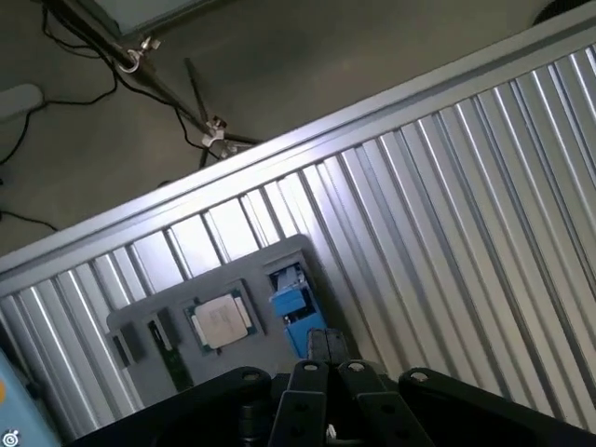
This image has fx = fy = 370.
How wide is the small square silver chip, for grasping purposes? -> 1.9 in
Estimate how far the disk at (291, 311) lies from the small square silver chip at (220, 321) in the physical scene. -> 6.5 in
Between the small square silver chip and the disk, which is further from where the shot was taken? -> The small square silver chip
